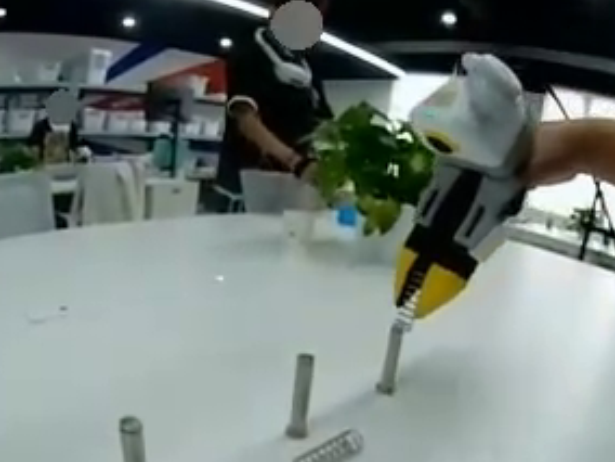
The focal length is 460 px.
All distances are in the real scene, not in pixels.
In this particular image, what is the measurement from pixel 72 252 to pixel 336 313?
1.799 ft

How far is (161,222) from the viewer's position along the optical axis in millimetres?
1228

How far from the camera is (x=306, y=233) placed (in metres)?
0.98

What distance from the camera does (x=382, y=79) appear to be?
18.828 feet

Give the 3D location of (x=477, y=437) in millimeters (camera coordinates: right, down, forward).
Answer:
(130, 152, 305)

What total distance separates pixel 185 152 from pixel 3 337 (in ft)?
14.14

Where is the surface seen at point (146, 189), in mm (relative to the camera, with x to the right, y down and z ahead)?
(-1142, -340, 3152)

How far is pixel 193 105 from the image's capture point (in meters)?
4.66

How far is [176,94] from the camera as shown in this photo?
14.072 ft

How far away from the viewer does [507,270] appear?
1.10 metres

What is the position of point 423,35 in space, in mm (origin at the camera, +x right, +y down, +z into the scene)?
(1220, -2290, 4793)

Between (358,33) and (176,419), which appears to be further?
(358,33)

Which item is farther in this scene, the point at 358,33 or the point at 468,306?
the point at 358,33

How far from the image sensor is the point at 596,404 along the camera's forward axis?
377mm

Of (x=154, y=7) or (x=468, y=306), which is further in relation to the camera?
(x=154, y=7)

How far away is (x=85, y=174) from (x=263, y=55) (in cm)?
175.6

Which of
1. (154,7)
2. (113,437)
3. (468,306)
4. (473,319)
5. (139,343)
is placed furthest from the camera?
(154,7)

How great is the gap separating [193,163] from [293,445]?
14.933 ft

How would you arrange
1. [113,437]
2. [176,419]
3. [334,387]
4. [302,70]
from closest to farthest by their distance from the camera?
[113,437] → [176,419] → [334,387] → [302,70]

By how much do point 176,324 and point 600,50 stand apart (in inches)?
192.67

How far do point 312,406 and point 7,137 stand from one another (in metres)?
5.40

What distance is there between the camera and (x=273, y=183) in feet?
5.18

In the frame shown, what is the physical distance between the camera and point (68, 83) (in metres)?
4.60
